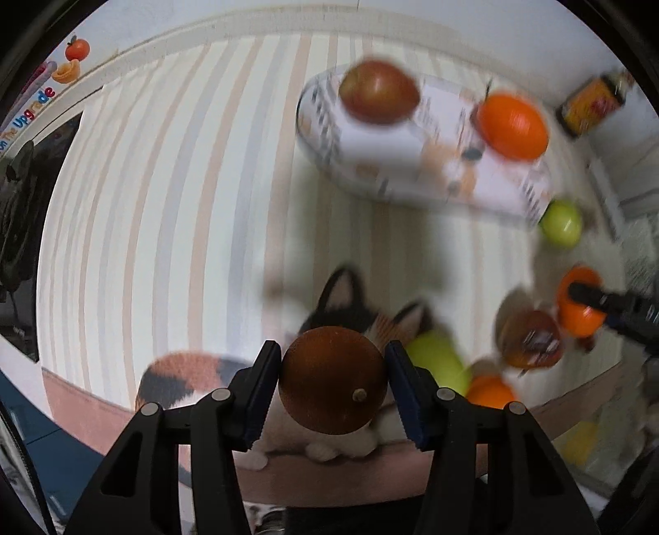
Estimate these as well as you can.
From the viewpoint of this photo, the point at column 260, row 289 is 19.0 centimeters away.
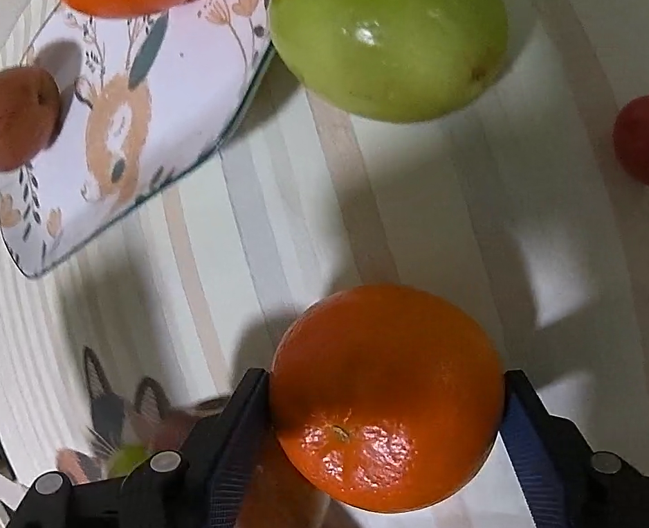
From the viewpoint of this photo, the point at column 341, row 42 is 8.8 centimeters away.
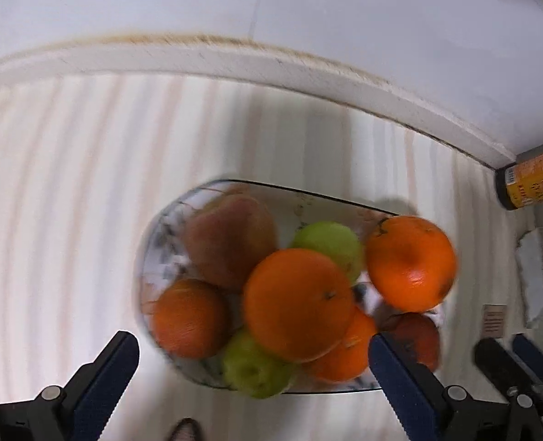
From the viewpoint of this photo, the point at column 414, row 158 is 29.2 centimeters away.
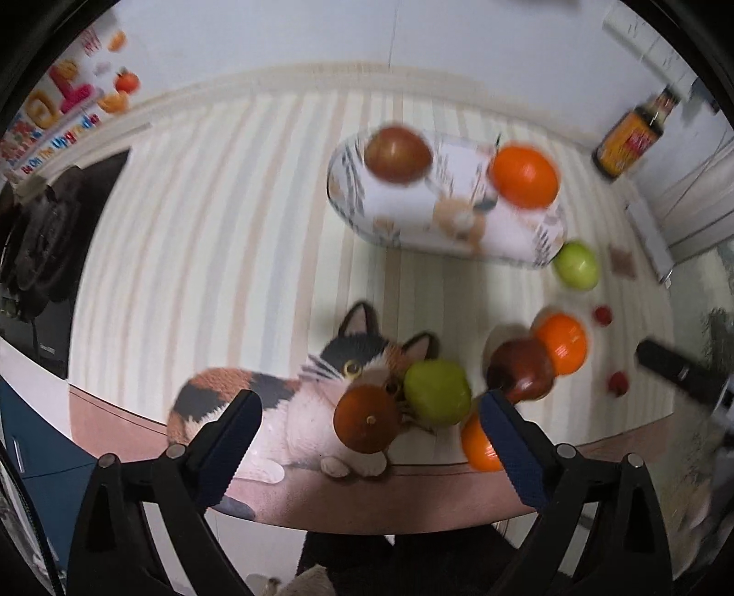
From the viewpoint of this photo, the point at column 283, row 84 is 30.4 centimeters away.
